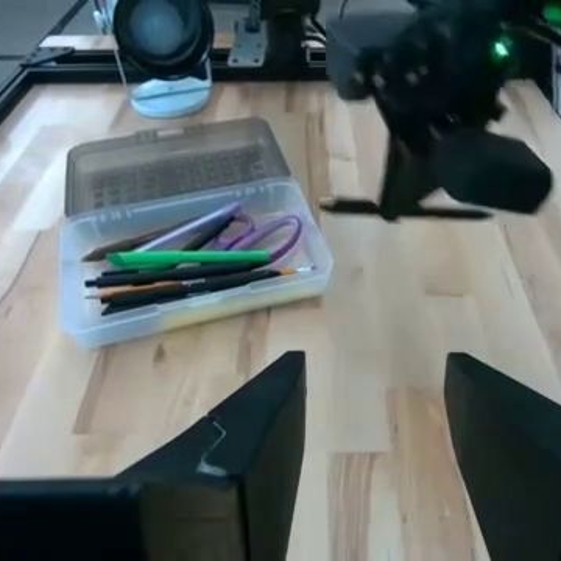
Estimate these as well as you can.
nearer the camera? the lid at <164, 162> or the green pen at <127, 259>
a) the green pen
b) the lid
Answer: a)
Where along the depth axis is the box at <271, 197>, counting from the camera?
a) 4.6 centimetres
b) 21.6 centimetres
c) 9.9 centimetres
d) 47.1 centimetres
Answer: d)
